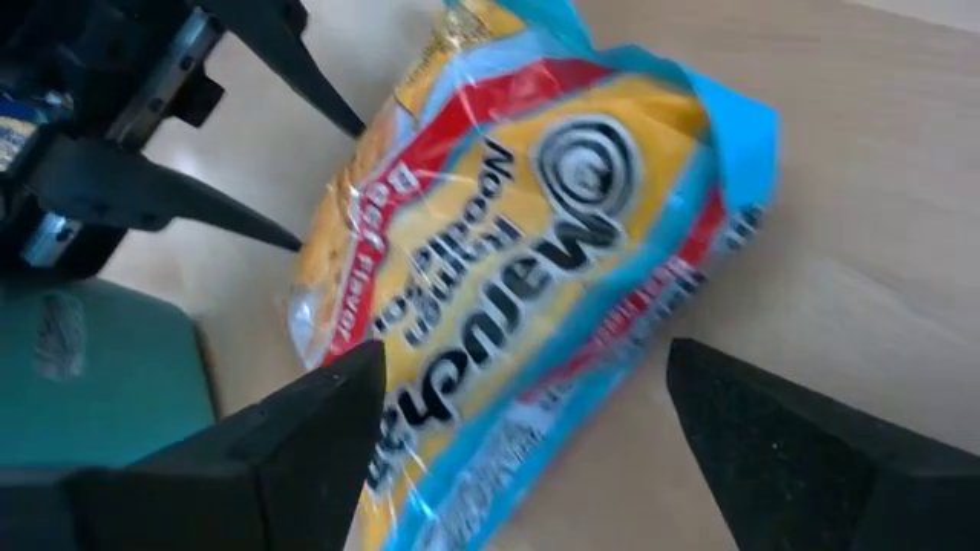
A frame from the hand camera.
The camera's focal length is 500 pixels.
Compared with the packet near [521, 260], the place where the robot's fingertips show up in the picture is lower.
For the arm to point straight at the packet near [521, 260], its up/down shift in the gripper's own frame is 2 centimeters up.
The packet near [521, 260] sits 2 centimeters from the gripper's fingertips.
